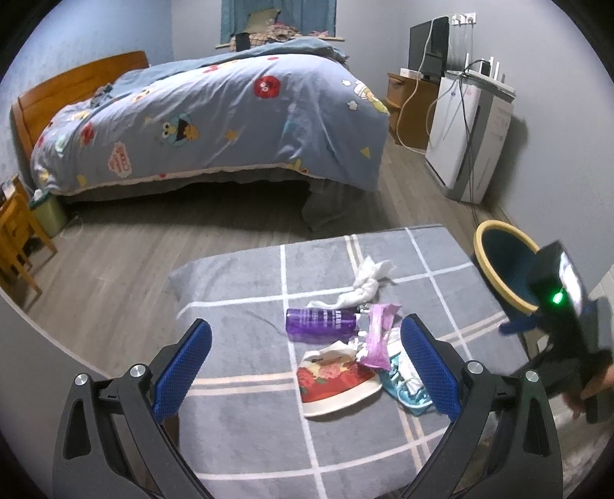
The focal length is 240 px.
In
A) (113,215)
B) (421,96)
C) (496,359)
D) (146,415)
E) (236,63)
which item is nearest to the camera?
(146,415)

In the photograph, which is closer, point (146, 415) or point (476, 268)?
point (146, 415)

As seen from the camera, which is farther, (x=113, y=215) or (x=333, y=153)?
(x=113, y=215)

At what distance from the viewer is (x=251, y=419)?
21.9 centimetres

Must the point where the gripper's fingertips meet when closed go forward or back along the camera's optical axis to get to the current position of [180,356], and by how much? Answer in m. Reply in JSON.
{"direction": "back", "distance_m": 0.054}

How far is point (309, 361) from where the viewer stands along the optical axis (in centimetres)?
24.7

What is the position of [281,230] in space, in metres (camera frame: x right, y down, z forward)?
(-0.088, -0.077, 0.783)

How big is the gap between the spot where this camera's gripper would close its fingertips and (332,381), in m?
0.16

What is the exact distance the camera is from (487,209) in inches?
36.91

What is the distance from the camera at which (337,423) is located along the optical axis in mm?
219

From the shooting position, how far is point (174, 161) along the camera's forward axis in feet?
2.21

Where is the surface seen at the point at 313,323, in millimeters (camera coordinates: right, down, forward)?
(8, 87, 285)

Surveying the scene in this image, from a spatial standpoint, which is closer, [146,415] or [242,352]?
[146,415]

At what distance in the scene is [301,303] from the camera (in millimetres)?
335

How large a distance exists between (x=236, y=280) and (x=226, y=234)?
1.490 ft

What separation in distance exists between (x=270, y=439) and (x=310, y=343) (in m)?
0.14

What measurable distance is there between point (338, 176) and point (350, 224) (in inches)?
8.25

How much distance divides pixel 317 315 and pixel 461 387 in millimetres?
237

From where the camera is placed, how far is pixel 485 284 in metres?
0.34

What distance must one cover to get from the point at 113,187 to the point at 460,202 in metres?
1.66

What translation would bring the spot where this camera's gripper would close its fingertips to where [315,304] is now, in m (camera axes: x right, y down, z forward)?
(0.011, 0.035, 0.188)

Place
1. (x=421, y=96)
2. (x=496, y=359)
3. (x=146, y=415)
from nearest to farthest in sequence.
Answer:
(x=146, y=415) < (x=496, y=359) < (x=421, y=96)

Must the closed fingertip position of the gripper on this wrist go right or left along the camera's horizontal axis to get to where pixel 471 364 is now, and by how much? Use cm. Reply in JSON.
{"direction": "right", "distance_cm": 6.0}

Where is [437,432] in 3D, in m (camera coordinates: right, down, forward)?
(0.160, 0.220, 0.195)

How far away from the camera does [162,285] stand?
0.61m

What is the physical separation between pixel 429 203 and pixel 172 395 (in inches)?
42.37

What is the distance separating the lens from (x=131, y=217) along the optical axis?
84.8 cm
